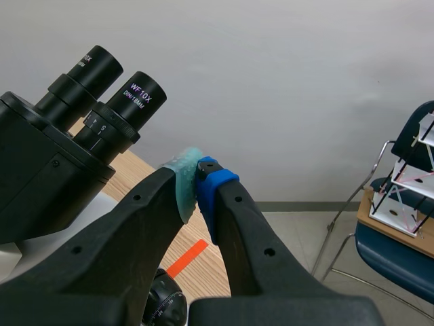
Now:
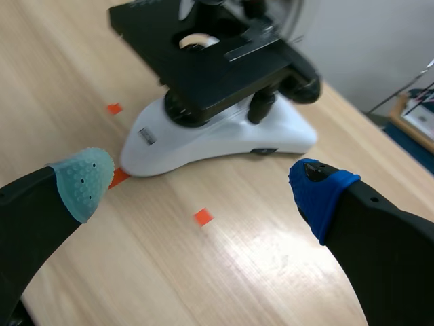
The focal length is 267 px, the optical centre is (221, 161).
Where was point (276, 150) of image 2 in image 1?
out of view
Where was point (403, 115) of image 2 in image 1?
[372, 214]
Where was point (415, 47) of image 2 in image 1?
[363, 141]
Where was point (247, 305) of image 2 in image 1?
out of view
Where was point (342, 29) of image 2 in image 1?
[289, 139]
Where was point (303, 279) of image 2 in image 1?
out of view
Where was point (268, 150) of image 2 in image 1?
out of view
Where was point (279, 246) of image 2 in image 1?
out of view
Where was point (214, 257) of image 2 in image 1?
out of view
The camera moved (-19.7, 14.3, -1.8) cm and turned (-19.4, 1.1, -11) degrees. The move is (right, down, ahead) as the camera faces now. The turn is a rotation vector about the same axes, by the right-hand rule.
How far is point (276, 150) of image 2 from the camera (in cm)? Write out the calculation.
Same point in image 1: out of view, so can't triangulate
Estimated depth ≈ 41.9 cm
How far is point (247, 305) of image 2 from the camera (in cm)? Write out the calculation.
Same point in image 1: out of view, so can't triangulate
Estimated depth ≈ 31.9 cm
